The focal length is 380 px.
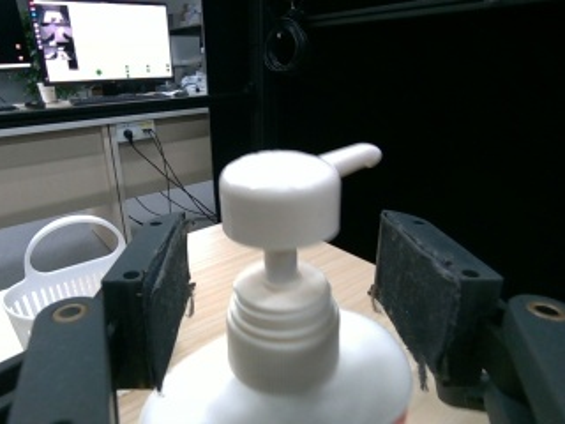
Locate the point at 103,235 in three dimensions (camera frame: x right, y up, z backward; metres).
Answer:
(-0.950, -0.126, -1.964)

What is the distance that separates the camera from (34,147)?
4.624 feet

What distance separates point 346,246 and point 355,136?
408 mm

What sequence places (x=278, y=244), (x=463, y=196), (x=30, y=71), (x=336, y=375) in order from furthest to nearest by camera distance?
(x=30, y=71) → (x=463, y=196) → (x=336, y=375) → (x=278, y=244)

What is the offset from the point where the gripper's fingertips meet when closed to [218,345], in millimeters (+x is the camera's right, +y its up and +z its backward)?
(-24, -39, -19)

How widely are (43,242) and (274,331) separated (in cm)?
233.5

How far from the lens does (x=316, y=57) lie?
1.310 meters

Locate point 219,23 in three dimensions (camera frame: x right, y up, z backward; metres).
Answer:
(-0.218, 0.652, -1.311)

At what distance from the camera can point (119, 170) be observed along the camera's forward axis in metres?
1.641

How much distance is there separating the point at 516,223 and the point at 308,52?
794 millimetres

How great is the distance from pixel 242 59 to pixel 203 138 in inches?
22.66

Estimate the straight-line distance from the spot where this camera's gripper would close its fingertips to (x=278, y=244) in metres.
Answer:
0.019

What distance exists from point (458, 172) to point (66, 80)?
5.317 ft

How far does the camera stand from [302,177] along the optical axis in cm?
9.3

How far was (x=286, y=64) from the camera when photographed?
129.8cm

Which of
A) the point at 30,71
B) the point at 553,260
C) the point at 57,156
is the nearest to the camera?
the point at 553,260

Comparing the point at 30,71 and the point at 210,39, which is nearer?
the point at 210,39

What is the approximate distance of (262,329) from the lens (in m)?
0.107

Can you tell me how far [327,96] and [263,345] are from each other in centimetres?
130.5

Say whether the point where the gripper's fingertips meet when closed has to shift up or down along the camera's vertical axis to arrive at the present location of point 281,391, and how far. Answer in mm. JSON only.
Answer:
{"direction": "down", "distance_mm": 44}

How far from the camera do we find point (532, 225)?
3.369ft

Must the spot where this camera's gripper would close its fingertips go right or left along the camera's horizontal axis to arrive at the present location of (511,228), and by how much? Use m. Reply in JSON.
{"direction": "right", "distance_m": 0.605}

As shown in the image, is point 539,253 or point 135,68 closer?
point 539,253

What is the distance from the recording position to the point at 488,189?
1.074 m

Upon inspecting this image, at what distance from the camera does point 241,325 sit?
0.110 metres

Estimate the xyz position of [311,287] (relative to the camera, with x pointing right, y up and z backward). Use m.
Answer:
(0.008, -0.022, -0.111)
